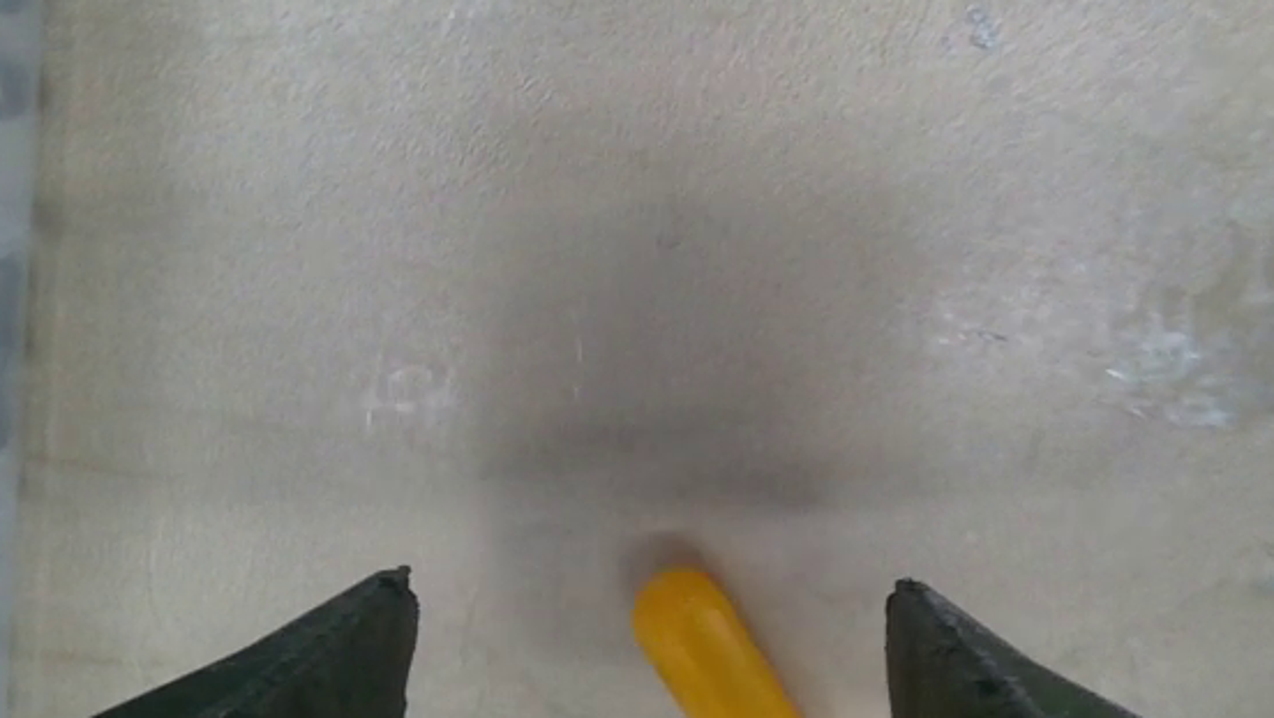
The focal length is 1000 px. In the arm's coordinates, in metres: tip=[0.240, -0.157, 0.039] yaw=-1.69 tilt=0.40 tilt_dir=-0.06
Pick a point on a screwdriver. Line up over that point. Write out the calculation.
Screwdriver: at (693, 638)
Going straight down, the gripper lands at: (661, 513)
Error right in the image ≈ 0.005 m
Error up in the image ≈ -0.020 m
Image right, in the arm's axes = (cos(yaw), sin(yaw)) = (cos(-1.69), sin(-1.69)) = (-0.119, -0.993)
Image up, in the arm's axes = (-sin(yaw), cos(yaw)) = (0.993, -0.119)
Move = error right × image right + error up × image up = 0.005 × (-0.119, -0.993) + (-0.020) × (0.993, -0.119) = (-0.020, -0.003) m
Goal = tip + move = (0.240, -0.157) + (-0.020, -0.003) = (0.220, -0.160) m
Length of the move = √((-0.020)² + (-0.003)²) = 0.02022 m
Lined up before the move (within 0.02 m)? 0.02022 ≥ 0.02, so no
